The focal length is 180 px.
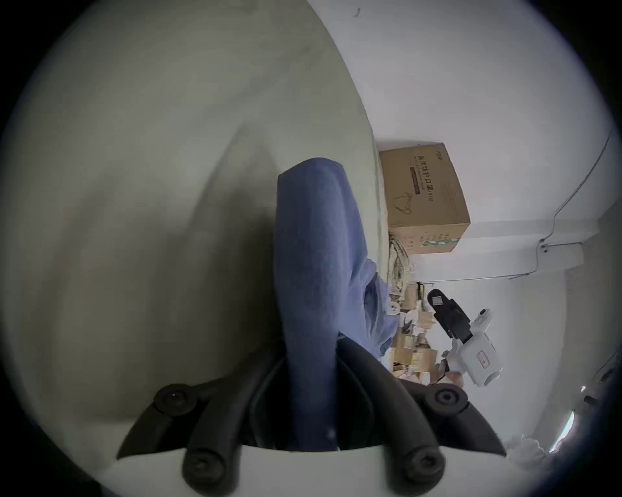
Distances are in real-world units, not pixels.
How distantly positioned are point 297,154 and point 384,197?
0.88 meters

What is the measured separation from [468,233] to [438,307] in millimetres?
2257

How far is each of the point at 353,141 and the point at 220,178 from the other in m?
0.39

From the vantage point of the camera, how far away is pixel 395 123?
34.76 inches

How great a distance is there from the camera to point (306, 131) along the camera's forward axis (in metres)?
0.17

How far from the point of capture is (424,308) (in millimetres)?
2570

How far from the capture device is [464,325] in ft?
0.75

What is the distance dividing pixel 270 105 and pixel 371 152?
2.243ft

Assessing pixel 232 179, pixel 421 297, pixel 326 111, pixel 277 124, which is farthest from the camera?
pixel 421 297

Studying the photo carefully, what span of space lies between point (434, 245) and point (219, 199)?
1.34m

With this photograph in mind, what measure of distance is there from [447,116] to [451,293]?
2.96 m

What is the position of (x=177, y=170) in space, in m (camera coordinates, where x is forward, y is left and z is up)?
(0.062, 0.058, 0.034)

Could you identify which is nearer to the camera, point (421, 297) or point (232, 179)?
point (232, 179)

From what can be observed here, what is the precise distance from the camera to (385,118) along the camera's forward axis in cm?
86.1

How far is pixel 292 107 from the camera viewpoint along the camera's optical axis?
0.476ft

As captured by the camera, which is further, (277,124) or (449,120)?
(449,120)

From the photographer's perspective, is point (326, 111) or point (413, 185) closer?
point (326, 111)

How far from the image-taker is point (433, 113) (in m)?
0.72

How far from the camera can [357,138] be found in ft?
1.41

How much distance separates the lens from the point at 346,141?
0.32 metres

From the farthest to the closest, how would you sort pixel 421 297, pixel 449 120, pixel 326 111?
1. pixel 421 297
2. pixel 449 120
3. pixel 326 111

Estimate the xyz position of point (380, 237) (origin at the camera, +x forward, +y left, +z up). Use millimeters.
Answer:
(589, -233, 38)

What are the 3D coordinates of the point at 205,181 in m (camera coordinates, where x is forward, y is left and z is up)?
(0.075, 0.050, 0.032)
